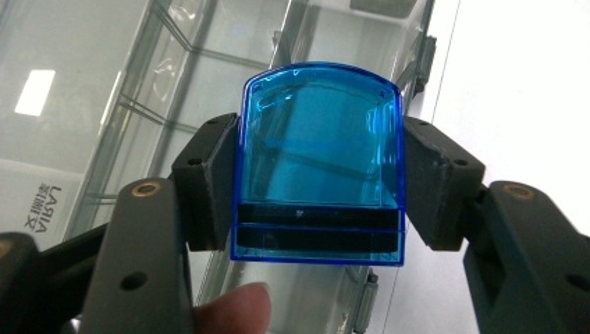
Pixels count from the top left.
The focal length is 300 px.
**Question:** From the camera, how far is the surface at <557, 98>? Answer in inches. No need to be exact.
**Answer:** Approx. 7 inches.

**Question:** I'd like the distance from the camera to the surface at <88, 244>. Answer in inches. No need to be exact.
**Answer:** Approx. 3 inches.

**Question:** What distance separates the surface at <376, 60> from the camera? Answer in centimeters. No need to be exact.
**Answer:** Approx. 18 centimeters.

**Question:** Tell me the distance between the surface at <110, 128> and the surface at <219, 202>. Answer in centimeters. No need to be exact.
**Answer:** Approx. 14 centimeters.

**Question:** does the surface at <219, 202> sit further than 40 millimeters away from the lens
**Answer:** Yes.

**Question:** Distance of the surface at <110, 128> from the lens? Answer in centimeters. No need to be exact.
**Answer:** Approx. 18 centimeters.

